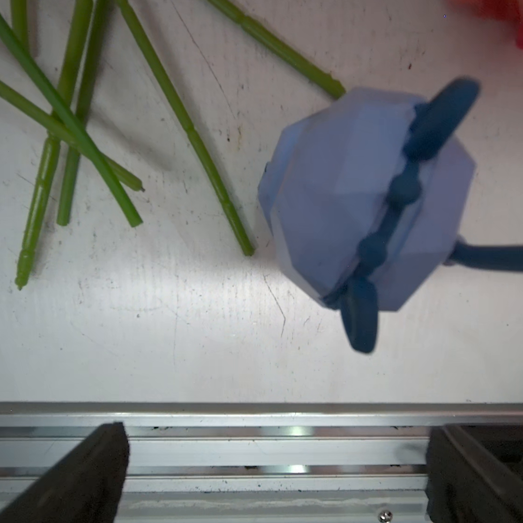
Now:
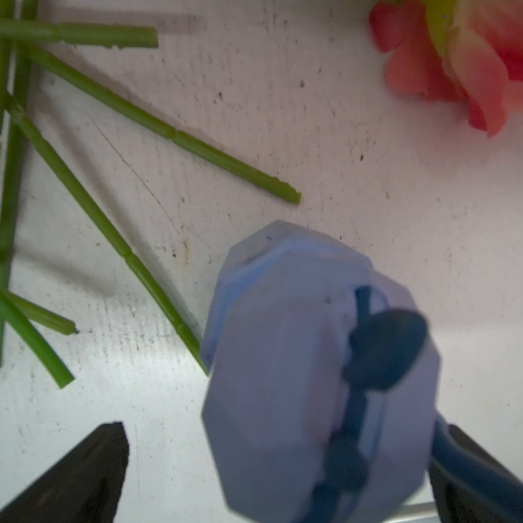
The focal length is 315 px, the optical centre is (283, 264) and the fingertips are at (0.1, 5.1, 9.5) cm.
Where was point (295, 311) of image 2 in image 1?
[370, 107]
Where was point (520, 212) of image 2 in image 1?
out of view
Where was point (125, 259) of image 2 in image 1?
[187, 133]
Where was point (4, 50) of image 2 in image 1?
out of view
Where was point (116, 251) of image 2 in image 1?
[181, 125]
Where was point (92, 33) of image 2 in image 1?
out of view
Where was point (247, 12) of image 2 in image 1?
out of view
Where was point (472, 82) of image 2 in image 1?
out of view
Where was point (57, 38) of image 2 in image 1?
out of view
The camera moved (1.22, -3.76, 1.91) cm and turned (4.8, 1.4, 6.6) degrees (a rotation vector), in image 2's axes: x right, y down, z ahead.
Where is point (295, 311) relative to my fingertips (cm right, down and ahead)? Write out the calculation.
In image 1: (370, 107)
Lens distortion: small, but non-square pixels can throw off triangulation
Depth ≈ 5.7 cm
Right of the camera = (x - centre x) × depth / focal length = (295 - 283) × 5.7 / 315 = 0.2 cm
Down from the camera = (y - centre y) × depth / focal length = (311 - 264) × 5.7 / 315 = 0.9 cm
Offset = (right, down, depth) - fingertips = (0.2, 0.9, 5.7) - (0.1, 5.1, 9.5) = (0.1, -4.2, -3.8) cm
Between the fingers? no
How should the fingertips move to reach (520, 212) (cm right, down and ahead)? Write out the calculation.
In image 1: out of view, so can't triangulate
Depth ≈ 15.2 cm
Right of the camera ≈ 11.5 cm
Down from the camera ≈ -2.3 cm
Offset = (right, down, depth) - fingertips = (11.5, -2.3, 15.2) - (0.1, 5.1, 9.5) = (11.4, -7.4, 5.7) cm
Between the fingers? no
